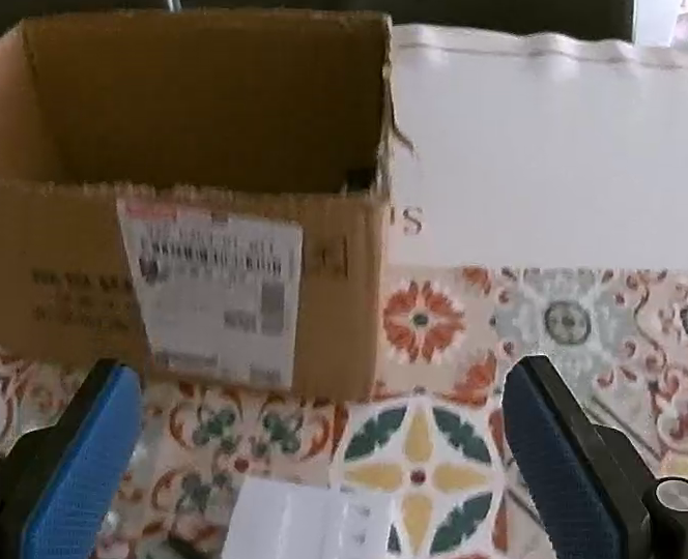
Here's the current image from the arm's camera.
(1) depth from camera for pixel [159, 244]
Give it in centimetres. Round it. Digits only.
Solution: 26
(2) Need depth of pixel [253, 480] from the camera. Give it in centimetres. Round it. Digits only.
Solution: 31
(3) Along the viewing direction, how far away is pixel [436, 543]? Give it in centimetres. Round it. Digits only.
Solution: 30
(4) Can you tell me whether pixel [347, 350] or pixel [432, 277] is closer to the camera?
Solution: pixel [347, 350]
